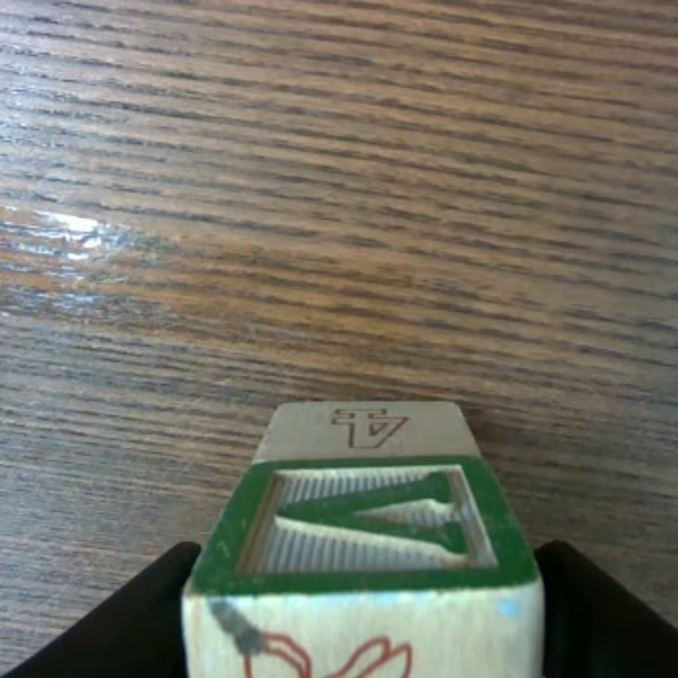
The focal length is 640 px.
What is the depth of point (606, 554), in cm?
11.6
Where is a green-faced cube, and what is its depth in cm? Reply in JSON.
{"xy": [365, 597], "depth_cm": 6.4}
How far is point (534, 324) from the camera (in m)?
0.11
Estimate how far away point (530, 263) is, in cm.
10.5
